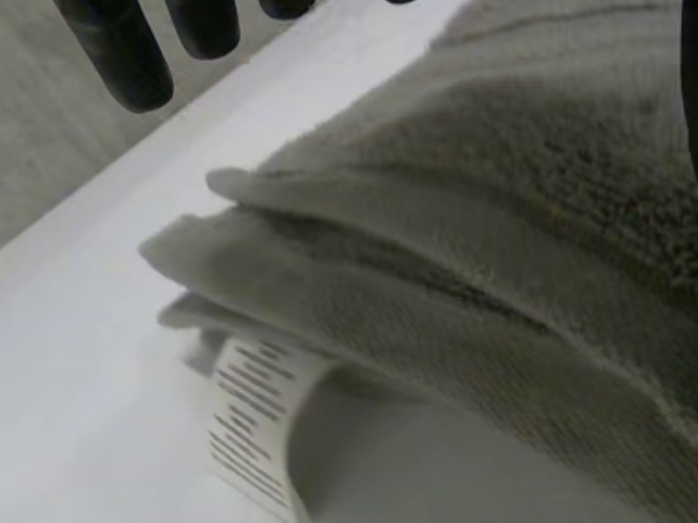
Going by depth from the camera, is pixel x=92, y=468 the nearer one relative to pixel x=48, y=6? Answer: yep
Estimate how far pixel x=92, y=468 lies from pixel x=101, y=461 in the physical scene. Report lengths in centimetres. Answer: about 0.5 cm
I want to know how far pixel x=125, y=516 is from the camera. Report lengths in centimetres. Answer: about 34.5 cm
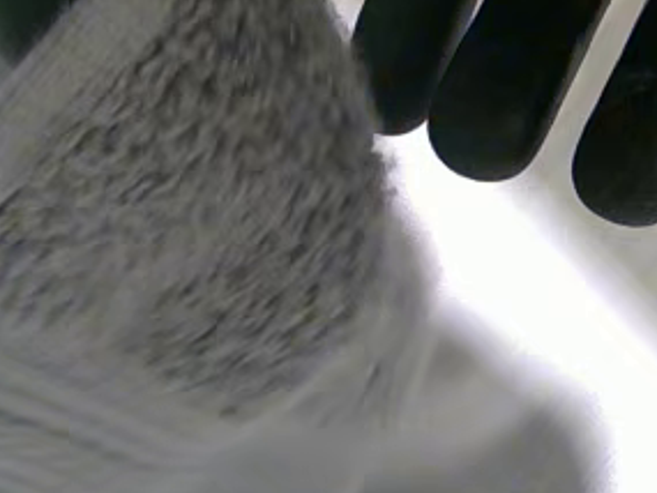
Estimate how far pixel x=648, y=378 lies from pixel x=434, y=215 in the physical scene. Report lengths in centimetres. Answer: about 18.3 cm
I want to know how far pixel x=434, y=215 is from the camera. Report lengths in centimetres. Answer: about 62.1 cm
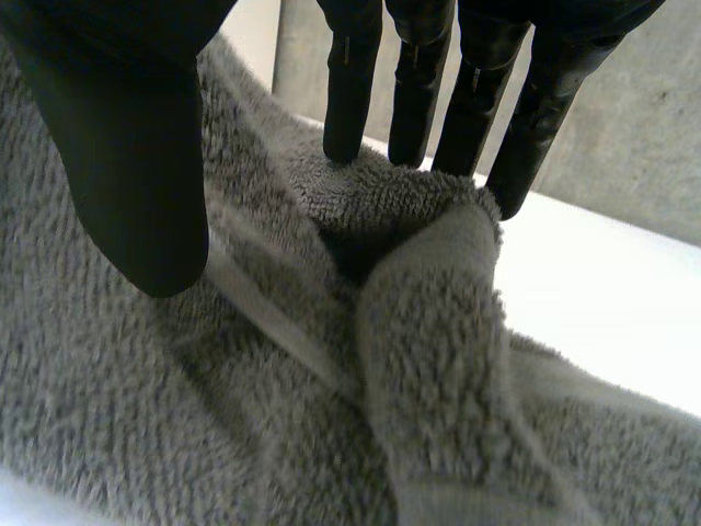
Estimate how far pixel x=642, y=42 lies from pixel x=616, y=196 in the physical scene. Report lengths in centimetres. Answer: about 18.1 cm
I want to know how far pixel x=616, y=196 is from the camera. Report lengths in centimetres. Answer: about 55.1 cm
